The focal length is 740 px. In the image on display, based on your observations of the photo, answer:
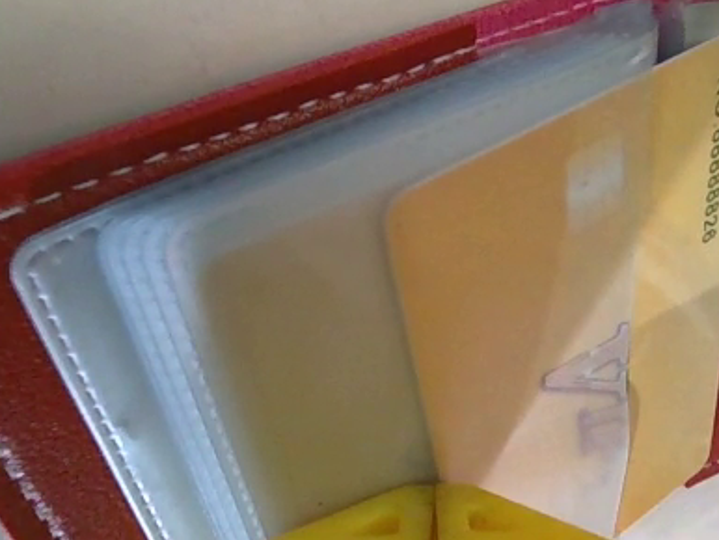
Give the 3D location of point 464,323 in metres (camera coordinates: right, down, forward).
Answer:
(0.011, 0.006, 0.079)

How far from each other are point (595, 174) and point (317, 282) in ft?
0.11

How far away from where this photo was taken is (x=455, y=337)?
79 mm

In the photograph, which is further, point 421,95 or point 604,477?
point 604,477

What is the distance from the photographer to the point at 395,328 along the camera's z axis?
7.4cm

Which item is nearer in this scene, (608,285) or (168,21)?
(168,21)

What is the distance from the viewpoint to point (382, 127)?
0.07 metres

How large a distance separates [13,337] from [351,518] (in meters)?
0.04

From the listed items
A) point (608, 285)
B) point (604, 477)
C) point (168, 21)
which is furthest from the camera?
point (604, 477)

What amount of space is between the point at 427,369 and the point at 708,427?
73 millimetres

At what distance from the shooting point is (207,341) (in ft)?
0.21

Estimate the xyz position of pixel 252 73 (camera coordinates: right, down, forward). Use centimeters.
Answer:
(-0.9, -1.8, 6.6)

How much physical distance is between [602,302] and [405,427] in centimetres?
3.0

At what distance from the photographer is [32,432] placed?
0.07 meters

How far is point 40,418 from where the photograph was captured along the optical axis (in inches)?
2.66

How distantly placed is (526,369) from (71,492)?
0.05 m

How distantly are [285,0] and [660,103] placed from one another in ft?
0.14

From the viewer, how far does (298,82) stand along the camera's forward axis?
6.5cm

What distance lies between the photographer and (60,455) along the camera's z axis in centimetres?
7.0

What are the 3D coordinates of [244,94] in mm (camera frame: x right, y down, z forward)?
(-10, -15, 64)

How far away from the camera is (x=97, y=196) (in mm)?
61

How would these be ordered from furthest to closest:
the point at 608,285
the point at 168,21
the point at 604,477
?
the point at 604,477, the point at 608,285, the point at 168,21
